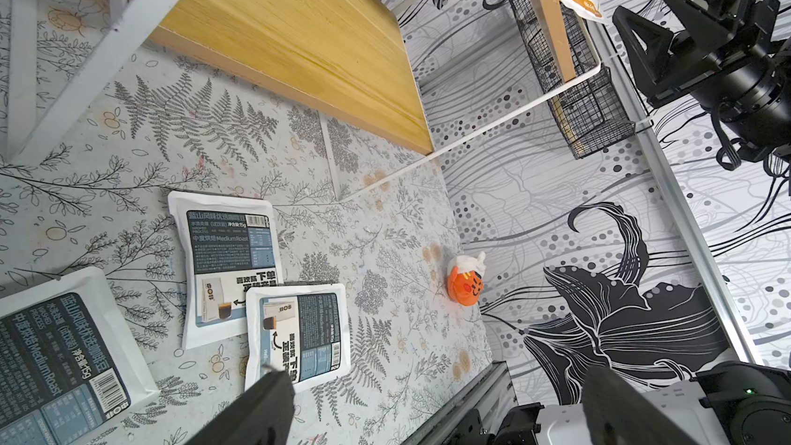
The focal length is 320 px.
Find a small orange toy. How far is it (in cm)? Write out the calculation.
Pixel: (466, 268)
Endpoints: (448, 275), (482, 279)
Size in pixels = √((482 − 448)² + (279 − 275)²) = 34 px
True size ≈ 6.9 cm
Distance = focal length × true size / size in pixels = 320 × 6.9 / 34 = 64.9 cm
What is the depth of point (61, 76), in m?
0.244
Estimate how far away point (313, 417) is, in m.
0.322
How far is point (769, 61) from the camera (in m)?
0.290
